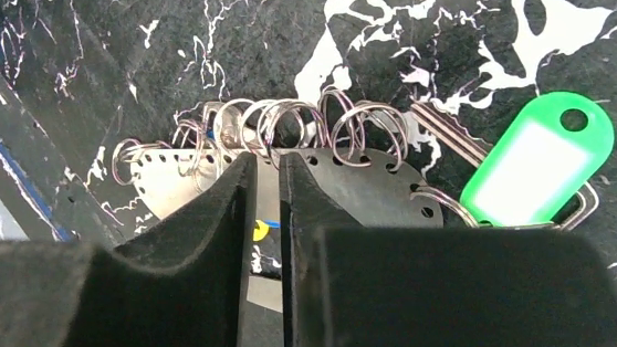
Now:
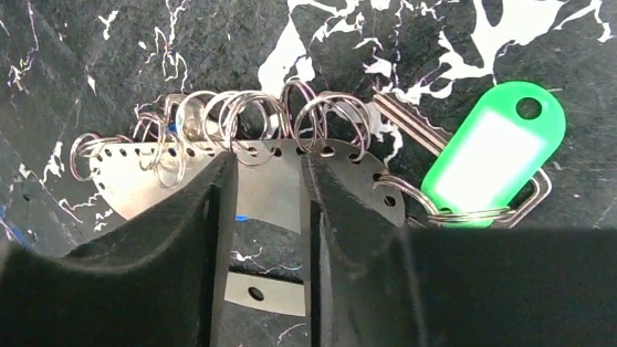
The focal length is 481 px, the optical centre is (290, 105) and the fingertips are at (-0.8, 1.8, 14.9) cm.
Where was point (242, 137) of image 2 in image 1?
[279, 145]
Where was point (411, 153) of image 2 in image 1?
[450, 163]
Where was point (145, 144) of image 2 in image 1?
[183, 150]
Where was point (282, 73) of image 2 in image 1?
[319, 82]
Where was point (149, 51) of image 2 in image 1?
[188, 59]
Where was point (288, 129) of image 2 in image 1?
[325, 138]
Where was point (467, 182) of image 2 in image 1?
[508, 195]
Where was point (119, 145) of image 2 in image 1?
[159, 151]
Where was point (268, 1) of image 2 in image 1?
[305, 10]
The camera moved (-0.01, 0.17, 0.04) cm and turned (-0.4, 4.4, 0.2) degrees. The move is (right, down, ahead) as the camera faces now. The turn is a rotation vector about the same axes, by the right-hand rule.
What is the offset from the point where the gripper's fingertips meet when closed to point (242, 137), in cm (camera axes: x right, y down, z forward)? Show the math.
Match in image 1: (279, 145)
Lens distortion: small
With the camera's turn undone = (279, 145) rotated by (0.4, -4.4, -0.2) degrees = (242, 142)
Disparity in y = 142 - 137 = 5 px, too small to triangulate
Depth ≈ 18.0 cm
Right of the camera = (x - centre x) × depth / focal length = (242 - 290) × 18.0 / 481 = -1.8 cm
Down from the camera = (y - centre y) × depth / focal length = (137 - 105) × 18.0 / 481 = 1.2 cm
From the fingertips = (right, down, depth) - fingertips = (-1.8, 1.2, 18.0) - (-0.8, 1.8, 14.9) = (-1.0, -0.6, 3.1) cm
Is that point where the fingertips would close? no
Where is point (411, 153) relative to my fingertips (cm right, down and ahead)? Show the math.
Match in image 1: (450, 163)
Lens distortion: small
With the camera's turn undone = (450, 163) rotated by (0.4, -4.4, -0.2) degrees = (410, 158)
Disparity in y = 158 - 153 = 5 px, too small to triangulate
Depth ≈ 14.6 cm
Right of the camera = (x - centre x) × depth / focal length = (411 - 290) × 14.6 / 481 = 3.7 cm
Down from the camera = (y - centre y) × depth / focal length = (153 - 105) × 14.6 / 481 = 1.5 cm
From the fingertips = (right, down, depth) - fingertips = (3.7, 1.5, 14.6) - (-0.8, 1.8, 14.9) = (4.5, -0.3, -0.3) cm
Is that point where the fingertips would close? maybe
